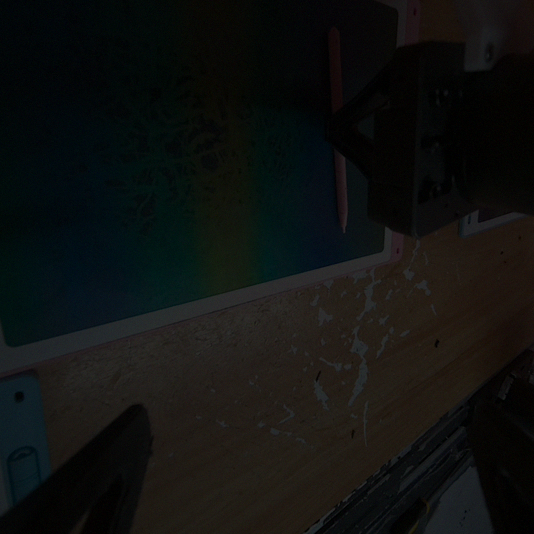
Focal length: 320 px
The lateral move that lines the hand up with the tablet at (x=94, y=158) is 9.4 centimeters left.
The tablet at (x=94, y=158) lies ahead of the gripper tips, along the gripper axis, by 7.8 centimeters.
